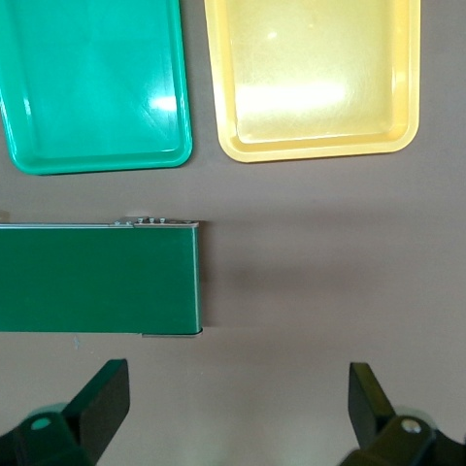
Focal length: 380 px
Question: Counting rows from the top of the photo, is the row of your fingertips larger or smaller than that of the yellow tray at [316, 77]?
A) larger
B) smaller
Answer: A

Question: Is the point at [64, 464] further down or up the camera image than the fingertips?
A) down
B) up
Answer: A

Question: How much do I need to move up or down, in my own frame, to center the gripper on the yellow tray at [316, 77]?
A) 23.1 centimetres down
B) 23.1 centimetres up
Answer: B

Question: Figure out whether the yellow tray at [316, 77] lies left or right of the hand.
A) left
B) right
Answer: B

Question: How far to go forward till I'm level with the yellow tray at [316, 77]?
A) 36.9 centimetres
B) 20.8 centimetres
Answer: A

